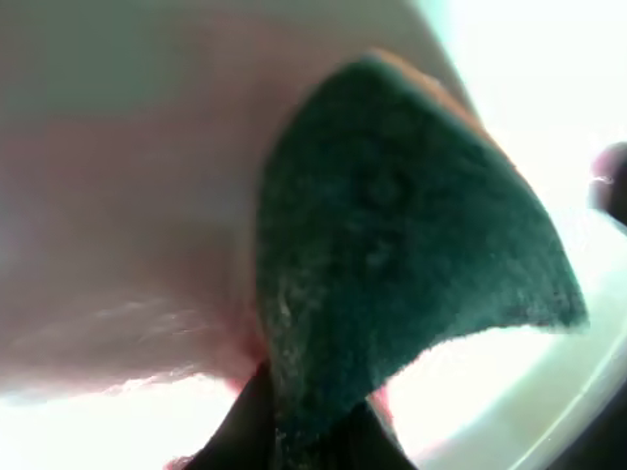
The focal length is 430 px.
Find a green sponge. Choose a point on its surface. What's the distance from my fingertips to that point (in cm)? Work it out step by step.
Where the fingertips would meet: pixel (296, 386), depth ≈ 9.5 cm
Green sponge: pixel (412, 259), depth ≈ 8.3 cm
Ahead = object depth − fingertip depth = 8.3 − 9.5 = -1.2 cm
Right of the fingertips ≈ 2.3 cm
Down from the fingertips ≈ -2.9 cm
Straight-line distance = √(ahead² + right² + down²) = √((-1.2)² + 2.3² + (-2.9)²) = 3.9 cm
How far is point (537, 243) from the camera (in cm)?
9.8
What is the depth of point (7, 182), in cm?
6.9
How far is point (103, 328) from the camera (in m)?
0.08
